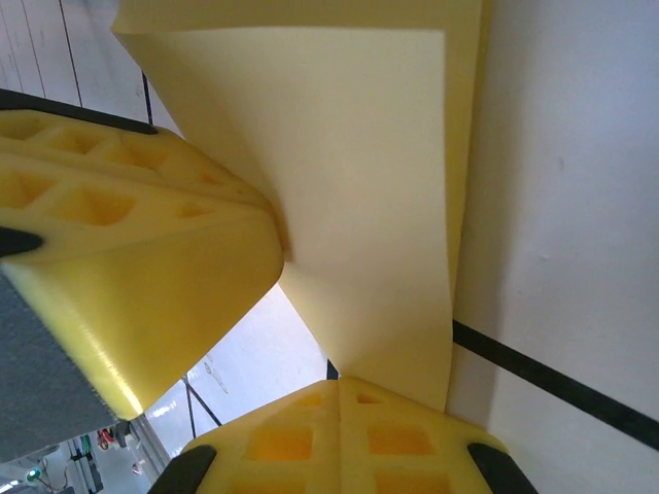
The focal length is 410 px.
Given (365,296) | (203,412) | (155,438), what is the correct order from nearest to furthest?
(365,296)
(203,412)
(155,438)

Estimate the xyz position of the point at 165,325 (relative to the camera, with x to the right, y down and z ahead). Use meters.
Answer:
(-0.026, 0.012, 0.065)

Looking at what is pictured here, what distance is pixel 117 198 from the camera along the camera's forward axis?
0.218ft

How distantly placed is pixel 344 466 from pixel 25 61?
14.99 inches

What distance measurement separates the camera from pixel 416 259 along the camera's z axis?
6.4 cm

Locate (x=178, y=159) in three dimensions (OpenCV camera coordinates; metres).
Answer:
(-0.031, -0.019, 0.082)

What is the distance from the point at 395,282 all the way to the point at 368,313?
11mm

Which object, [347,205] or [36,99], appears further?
[36,99]

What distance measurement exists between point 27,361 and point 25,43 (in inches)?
12.78

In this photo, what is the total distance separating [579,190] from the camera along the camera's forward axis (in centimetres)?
4.8

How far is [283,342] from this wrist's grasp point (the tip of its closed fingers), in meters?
0.026

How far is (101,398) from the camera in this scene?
0.213 feet

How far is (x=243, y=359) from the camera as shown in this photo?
0.136m

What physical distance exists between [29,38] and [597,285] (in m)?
0.353

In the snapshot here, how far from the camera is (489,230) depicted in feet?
0.191

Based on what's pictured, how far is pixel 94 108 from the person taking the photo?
0.643ft

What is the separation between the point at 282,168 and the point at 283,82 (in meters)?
0.015

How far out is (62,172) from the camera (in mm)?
67

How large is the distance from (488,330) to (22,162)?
8.0cm

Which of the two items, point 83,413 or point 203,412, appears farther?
point 203,412

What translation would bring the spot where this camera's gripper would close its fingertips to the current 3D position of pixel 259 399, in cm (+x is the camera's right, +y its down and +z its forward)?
(-2.5, 1.5, 4.1)

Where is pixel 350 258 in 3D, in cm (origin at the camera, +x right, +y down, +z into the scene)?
(0.4, 0.1, 7.2)

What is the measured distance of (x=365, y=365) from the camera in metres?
0.084

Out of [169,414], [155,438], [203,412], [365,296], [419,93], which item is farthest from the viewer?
[155,438]

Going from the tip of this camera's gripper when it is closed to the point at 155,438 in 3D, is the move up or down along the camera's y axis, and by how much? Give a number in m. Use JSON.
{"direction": "down", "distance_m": 0.099}

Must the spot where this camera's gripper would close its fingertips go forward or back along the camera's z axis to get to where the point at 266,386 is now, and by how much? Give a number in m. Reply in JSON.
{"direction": "forward", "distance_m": 0.035}
